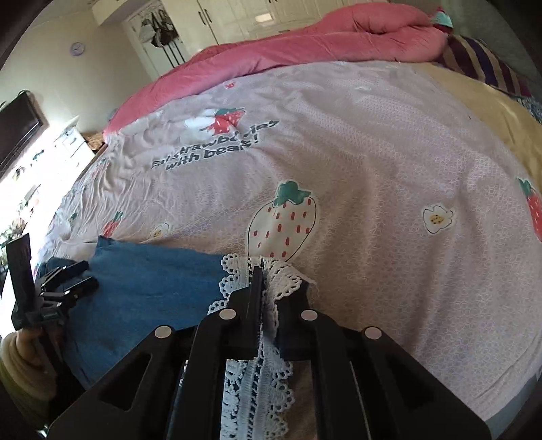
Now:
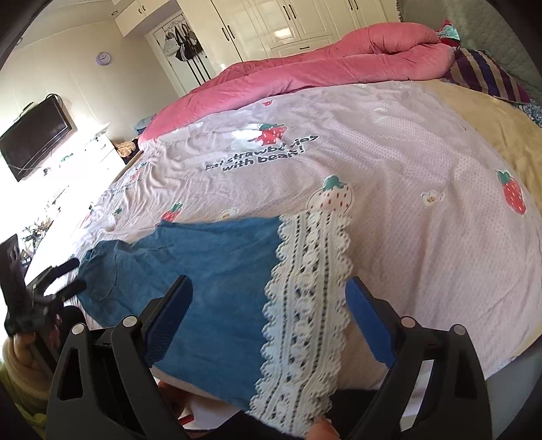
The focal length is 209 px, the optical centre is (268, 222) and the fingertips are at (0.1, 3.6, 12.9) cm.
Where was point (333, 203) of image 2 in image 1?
[285, 229]
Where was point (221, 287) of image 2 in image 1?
[140, 342]
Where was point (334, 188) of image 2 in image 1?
[288, 204]
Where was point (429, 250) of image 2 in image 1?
[433, 309]
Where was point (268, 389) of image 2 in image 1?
out of view
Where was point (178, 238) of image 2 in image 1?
[110, 265]
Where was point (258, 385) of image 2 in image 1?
out of view
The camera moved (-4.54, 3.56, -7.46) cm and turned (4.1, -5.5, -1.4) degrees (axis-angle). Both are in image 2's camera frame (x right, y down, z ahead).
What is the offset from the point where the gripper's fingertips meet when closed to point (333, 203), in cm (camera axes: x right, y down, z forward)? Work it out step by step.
Same point in image 1: (285, 229)
Lens distortion: small
Without the rotation = (285, 229) rotated by (-4.1, 5.5, 1.4) degrees = (305, 245)
Shift in y = 245 - 203 = 42 px
Pixels from centre = 245 - 222 = 23 px
Depth = (focal length × move down - pixels from centre × move ahead) / shift = (209 × 3.56 - 23 × (-7.46)) / 42 = (744.04 - (-171.58)) / 42 = 915.62 / 42 = 21.8 cm
Right of the camera ≈ 7.0 cm
Down from the camera ≈ -2.1 cm
From the fingertips = (right, down, depth) - fingertips = (7.0, -2.1, 21.8) - (0.1, 3.6, 12.9) = (6.9, -5.7, 8.9) cm
Would closing now pinch that exact spot? no
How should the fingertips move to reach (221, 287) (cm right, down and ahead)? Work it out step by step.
Same point in image 1: (140, 342)
Lens distortion: too large to triangulate
Depth ≈ 19.7 cm
Right of the camera ≈ -4.7 cm
Down from the camera ≈ 6.5 cm
From the fingertips = (right, down, depth) - fingertips = (-4.7, 6.5, 19.7) - (0.1, 3.6, 12.9) = (-4.8, 2.9, 6.8) cm
Would closing now pinch that exact spot? no
